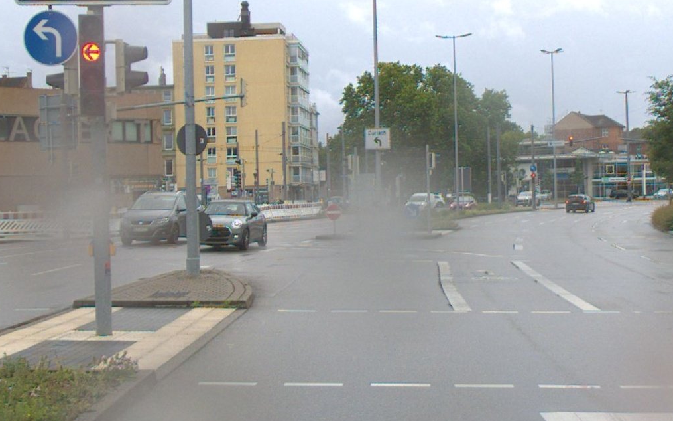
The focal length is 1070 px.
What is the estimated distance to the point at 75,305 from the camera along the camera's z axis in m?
15.3

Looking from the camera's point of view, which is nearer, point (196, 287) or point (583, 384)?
point (583, 384)

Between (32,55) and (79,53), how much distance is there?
0.50 m

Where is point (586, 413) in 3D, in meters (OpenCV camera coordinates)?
(1.80, 1.39, 7.67)

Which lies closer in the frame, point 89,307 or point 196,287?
point 89,307

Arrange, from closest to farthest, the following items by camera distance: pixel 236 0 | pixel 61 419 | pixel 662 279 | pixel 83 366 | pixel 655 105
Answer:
pixel 61 419 → pixel 83 366 → pixel 236 0 → pixel 662 279 → pixel 655 105

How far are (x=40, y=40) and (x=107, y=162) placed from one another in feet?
171

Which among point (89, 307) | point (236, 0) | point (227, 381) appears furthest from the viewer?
point (89, 307)

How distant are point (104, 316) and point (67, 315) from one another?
471 mm

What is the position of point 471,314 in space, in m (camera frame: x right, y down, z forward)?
(1.81, 1.33, 14.33)

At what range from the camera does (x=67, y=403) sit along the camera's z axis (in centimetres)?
703

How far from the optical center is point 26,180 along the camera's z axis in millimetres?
59770

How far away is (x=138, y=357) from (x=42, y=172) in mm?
52090

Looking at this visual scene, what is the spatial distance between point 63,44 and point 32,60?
0.38 m

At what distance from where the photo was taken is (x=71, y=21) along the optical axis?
39.3 feet

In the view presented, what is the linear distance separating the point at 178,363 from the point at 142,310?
15.9ft

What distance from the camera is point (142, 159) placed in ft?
212

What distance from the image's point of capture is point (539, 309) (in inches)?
594

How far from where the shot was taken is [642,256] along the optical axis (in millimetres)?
26913

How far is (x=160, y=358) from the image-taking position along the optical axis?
10428mm

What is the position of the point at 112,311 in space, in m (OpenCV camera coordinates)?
(-3.06, 1.31, 14.73)

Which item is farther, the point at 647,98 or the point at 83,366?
the point at 647,98

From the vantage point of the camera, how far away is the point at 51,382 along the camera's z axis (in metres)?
8.47
